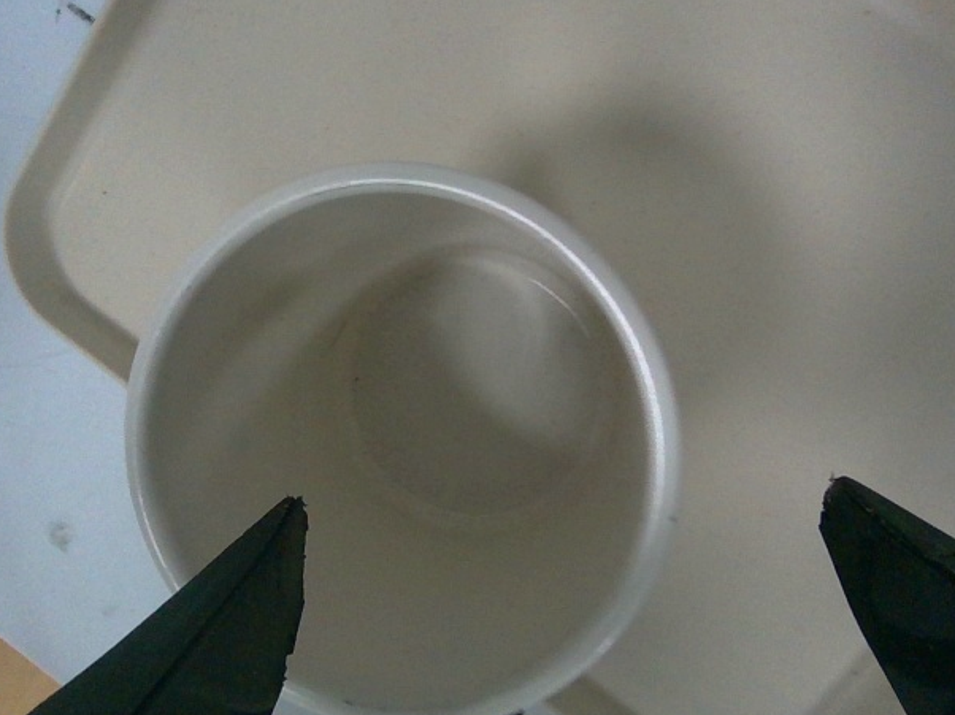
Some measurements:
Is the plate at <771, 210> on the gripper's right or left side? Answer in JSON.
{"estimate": "right"}
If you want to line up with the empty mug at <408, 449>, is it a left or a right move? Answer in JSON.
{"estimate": "left"}
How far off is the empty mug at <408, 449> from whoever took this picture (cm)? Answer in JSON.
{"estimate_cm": 19.1}
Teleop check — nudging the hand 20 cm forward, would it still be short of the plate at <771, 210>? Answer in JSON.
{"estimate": false}
